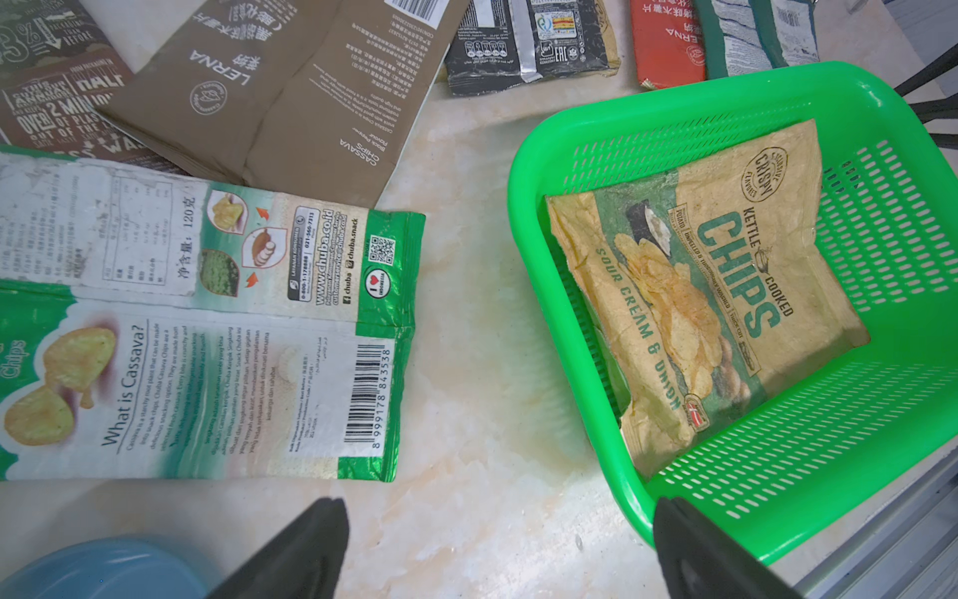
Input: With the camera turning rightward, would whatever is at the centre of the current view leave the shot earlier or later than the cream potato chips bag seen at (706, 281)?
Output: Earlier.
Input: Suppose the green basket seen at (780, 475) gets nudged to the left in the picture; would it end up more centred?
Output: Yes.
Input: What sign is the cream potato chips bag seen at (706, 281)'s horizontal offset from centre if leftward counts as positive, positive or negative?
Output: Negative.
